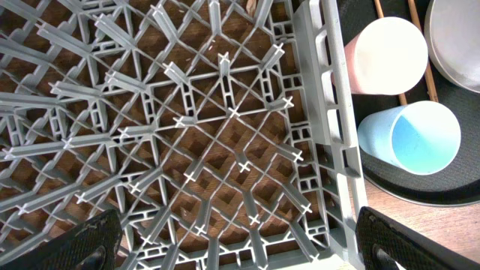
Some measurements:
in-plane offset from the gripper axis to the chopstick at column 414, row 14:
Right: 0.23 m, then up: 0.08 m
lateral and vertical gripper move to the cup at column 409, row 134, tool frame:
Right: 0.21 m, then down: 0.06 m
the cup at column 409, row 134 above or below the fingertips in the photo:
Above
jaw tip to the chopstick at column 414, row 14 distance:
0.38 m
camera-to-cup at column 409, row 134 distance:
0.30 m
